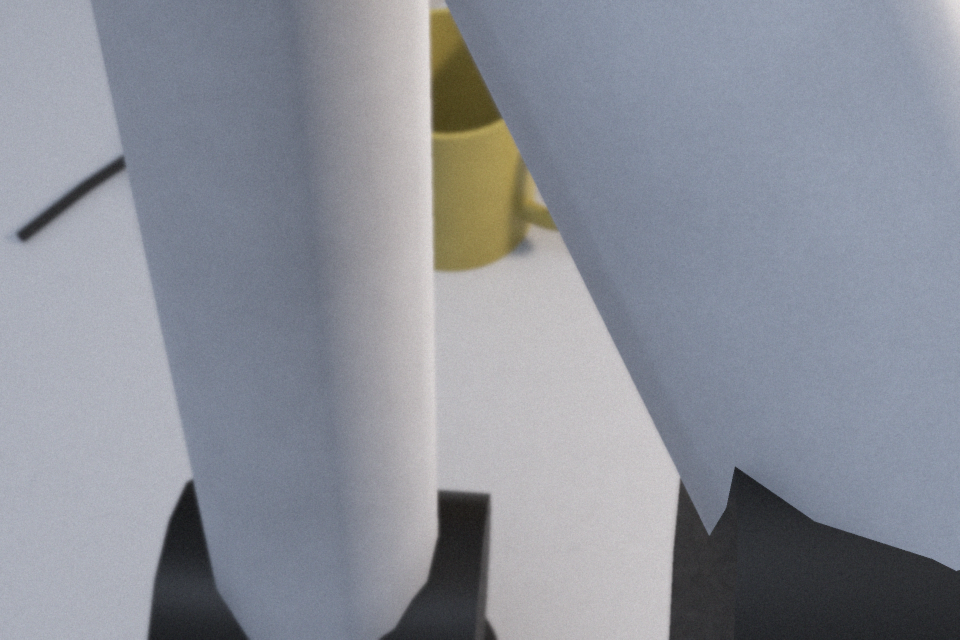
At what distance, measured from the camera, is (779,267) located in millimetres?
169

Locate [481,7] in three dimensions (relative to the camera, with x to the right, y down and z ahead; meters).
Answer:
(0.000, -0.041, 0.174)

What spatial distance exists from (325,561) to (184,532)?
6.7cm

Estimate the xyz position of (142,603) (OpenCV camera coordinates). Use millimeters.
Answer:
(-133, 112, 529)

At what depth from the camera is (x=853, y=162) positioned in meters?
0.164

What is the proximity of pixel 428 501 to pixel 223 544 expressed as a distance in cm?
5.6

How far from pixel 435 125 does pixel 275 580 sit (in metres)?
0.342

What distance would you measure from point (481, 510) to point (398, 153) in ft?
0.530

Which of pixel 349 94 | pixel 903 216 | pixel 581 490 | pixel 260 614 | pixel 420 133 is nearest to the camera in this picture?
pixel 903 216

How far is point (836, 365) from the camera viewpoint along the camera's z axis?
17.2cm

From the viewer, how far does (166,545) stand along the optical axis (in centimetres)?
39.1

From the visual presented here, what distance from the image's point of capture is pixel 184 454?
0.568m

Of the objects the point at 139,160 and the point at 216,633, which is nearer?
the point at 139,160

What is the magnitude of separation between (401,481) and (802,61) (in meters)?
0.203

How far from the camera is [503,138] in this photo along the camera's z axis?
562mm

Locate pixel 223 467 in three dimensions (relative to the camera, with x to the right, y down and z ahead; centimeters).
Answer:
(-6.2, 3.6, 32.7)

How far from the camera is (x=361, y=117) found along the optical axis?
257mm

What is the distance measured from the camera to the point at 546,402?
1.911 feet

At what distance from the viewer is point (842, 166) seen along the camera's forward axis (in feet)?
0.539

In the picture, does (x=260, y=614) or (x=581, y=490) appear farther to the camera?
(x=581, y=490)

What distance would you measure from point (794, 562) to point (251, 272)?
0.138 meters

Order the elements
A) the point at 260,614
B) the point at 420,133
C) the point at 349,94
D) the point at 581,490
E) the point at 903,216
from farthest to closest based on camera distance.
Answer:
the point at 581,490
the point at 260,614
the point at 420,133
the point at 349,94
the point at 903,216
